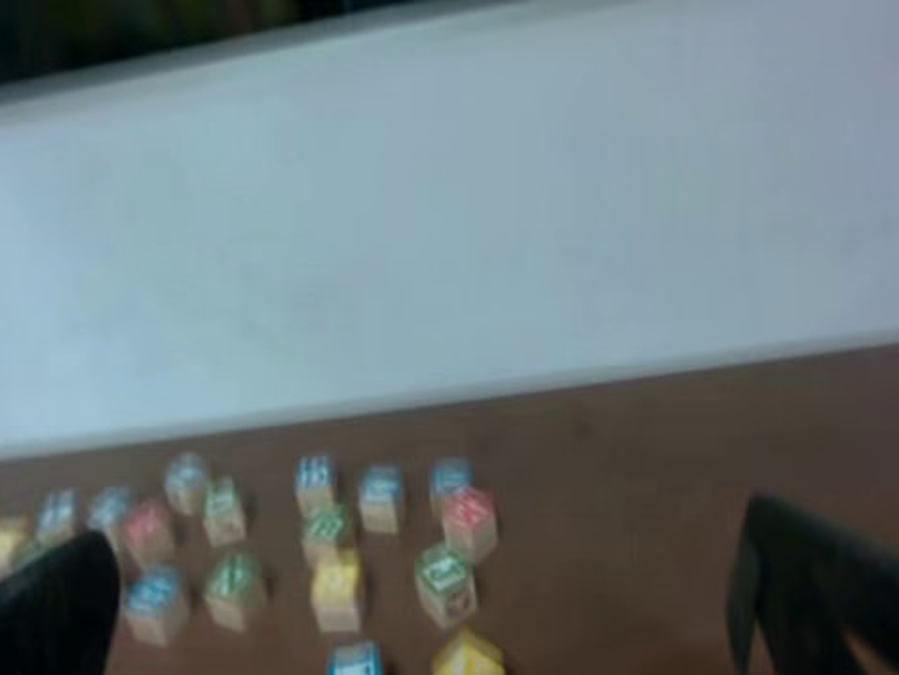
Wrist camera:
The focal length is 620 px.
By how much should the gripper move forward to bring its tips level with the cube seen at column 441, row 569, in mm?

241

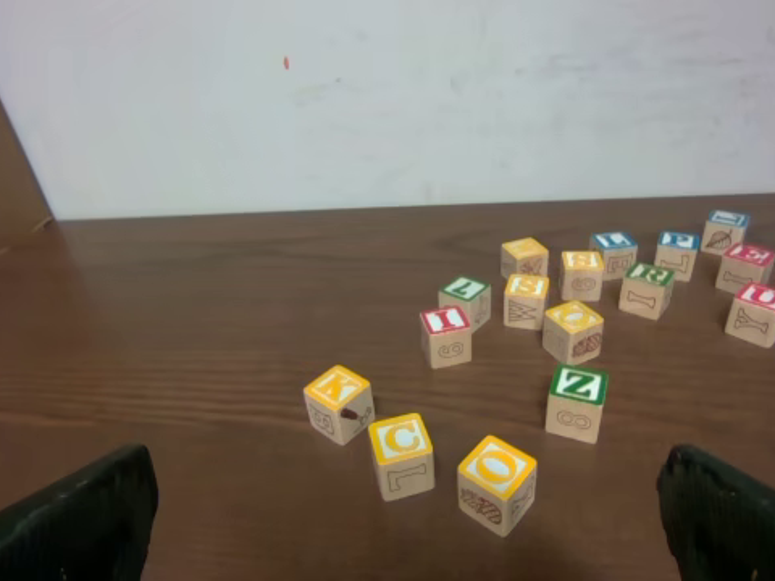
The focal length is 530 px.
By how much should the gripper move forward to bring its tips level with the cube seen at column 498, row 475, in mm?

118

